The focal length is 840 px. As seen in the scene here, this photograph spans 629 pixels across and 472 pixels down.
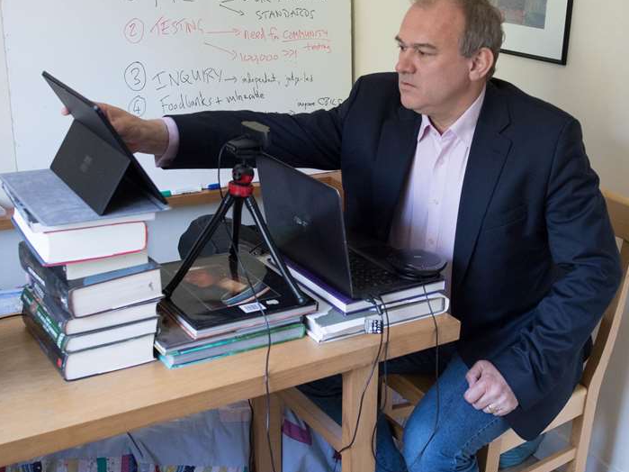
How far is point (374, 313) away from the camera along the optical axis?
1.57m

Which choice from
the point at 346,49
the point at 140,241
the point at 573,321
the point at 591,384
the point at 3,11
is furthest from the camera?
the point at 346,49

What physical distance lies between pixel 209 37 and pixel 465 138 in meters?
1.22

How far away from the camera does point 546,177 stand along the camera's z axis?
182 cm

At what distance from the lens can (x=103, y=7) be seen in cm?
265

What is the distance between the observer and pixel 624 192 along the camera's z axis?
2219mm

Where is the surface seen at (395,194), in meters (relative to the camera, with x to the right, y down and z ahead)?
(0.20, -0.10, 2.03)

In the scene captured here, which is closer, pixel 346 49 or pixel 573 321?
pixel 573 321

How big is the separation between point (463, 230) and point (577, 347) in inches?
14.1

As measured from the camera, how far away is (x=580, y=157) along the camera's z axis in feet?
6.00

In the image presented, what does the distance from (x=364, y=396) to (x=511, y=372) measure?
34 cm

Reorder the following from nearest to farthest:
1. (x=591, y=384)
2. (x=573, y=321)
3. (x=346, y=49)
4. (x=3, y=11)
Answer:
1. (x=573, y=321)
2. (x=591, y=384)
3. (x=3, y=11)
4. (x=346, y=49)

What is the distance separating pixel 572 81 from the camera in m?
2.31

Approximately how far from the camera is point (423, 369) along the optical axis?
2.09 m

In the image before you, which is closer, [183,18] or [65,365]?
[65,365]

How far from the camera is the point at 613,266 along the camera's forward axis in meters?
1.79

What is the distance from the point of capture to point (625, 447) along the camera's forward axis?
2372 mm

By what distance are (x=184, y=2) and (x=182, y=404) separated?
1.74 meters

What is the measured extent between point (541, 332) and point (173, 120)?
92 centimetres

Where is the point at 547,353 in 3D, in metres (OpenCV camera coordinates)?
(0.50, 0.25, 1.79)

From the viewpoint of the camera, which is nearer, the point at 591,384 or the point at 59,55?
the point at 591,384

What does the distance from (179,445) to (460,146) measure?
976 millimetres

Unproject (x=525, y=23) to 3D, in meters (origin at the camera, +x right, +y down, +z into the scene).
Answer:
(0.61, -0.62, 2.41)
